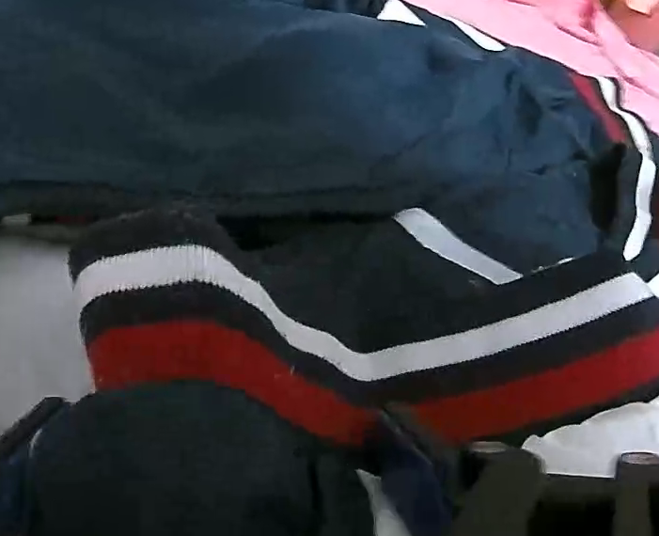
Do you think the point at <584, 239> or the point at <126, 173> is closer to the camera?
point at <126, 173>
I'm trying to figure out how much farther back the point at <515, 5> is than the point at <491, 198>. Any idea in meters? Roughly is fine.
0.41
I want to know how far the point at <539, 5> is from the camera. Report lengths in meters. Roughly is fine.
0.69
